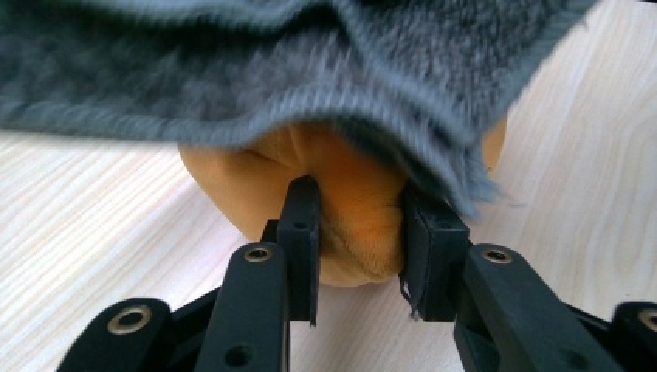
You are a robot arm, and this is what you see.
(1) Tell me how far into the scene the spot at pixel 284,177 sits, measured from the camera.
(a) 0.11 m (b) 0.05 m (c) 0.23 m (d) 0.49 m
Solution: a
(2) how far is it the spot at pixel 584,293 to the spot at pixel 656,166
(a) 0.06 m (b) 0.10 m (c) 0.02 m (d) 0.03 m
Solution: b
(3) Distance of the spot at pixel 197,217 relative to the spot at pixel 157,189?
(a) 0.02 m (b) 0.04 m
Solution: b
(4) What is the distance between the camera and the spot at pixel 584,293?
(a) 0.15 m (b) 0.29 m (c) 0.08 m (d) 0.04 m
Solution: a
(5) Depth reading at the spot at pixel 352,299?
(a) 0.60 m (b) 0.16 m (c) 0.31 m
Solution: b
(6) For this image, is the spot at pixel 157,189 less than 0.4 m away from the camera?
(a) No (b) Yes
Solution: b
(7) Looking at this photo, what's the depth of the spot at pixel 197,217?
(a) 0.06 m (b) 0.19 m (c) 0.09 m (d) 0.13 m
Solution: b
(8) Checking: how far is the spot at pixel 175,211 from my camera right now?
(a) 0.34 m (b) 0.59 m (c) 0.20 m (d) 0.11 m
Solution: c
